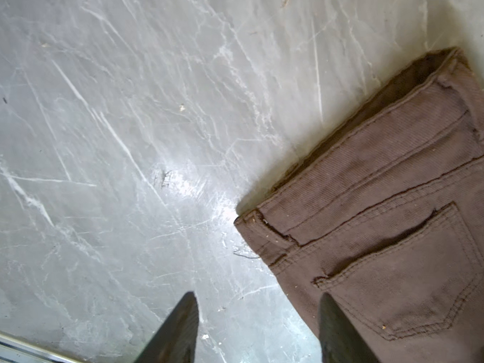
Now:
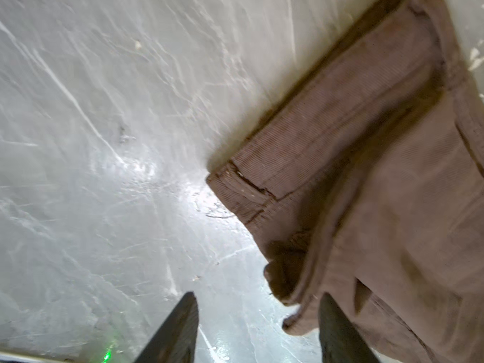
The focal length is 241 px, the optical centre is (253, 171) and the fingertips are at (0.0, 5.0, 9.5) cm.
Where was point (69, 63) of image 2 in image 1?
[127, 123]
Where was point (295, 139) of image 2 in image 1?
[319, 194]
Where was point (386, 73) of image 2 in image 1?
[413, 140]
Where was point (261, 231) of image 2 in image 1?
[284, 273]
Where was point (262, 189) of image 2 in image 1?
[286, 235]
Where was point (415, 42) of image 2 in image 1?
[443, 113]
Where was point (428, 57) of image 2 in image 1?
[458, 125]
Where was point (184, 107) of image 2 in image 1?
[218, 158]
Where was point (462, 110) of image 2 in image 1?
out of view
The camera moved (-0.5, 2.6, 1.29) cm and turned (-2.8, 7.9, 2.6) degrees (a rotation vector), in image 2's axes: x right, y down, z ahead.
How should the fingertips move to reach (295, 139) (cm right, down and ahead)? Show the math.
Match in image 1: (319, 194)
Lens distortion: small, but non-square pixels can throw off triangulation
Depth by eye ≈ 17.6 cm
Right of the camera = (x - centre x) * depth / focal length = (295 - 253) * 17.6 / 241 = 3.1 cm
Down from the camera = (y - centre y) * depth / focal length = (139 - 171) * 17.6 / 241 = -2.3 cm
From the fingertips = (right, down, depth) - fingertips = (3.1, -2.3, 17.6) - (0.0, 5.0, 9.5) = (3.1, -7.3, 8.1) cm
Between the fingers? no
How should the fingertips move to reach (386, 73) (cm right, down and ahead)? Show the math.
Match in image 1: (413, 140)
Lens distortion: small, but non-square pixels can throw off triangulation
Depth by eye ≈ 16.3 cm
Right of the camera ≈ 9.0 cm
Down from the camera ≈ -6.2 cm
From the fingertips = (right, down, depth) - fingertips = (9.0, -6.2, 16.3) - (0.0, 5.0, 9.5) = (9.0, -11.2, 6.8) cm
Between the fingers? no
